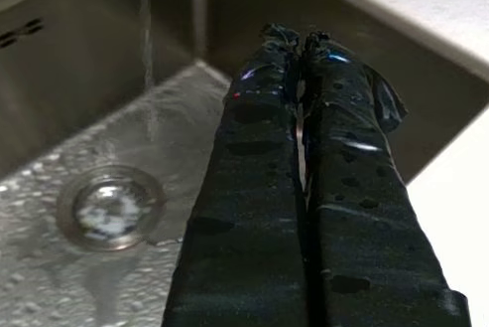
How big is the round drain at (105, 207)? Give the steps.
Actual size ≈ 11.2 cm
Endpoints: (59, 207), (162, 207)
Apparent size = 162 - 59 = 103 px
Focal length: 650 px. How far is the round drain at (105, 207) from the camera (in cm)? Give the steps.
Depth = focal length * actual size / apparent size = 650 * 11.2 / 103 = 70.7 cm
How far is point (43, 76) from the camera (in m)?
0.694
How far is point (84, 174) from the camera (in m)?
0.738
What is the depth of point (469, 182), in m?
0.469
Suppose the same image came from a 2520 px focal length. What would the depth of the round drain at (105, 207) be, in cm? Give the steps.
Depth = focal length * actual size / apparent size = 2520 * 11.2 / 103 = 274.0 cm
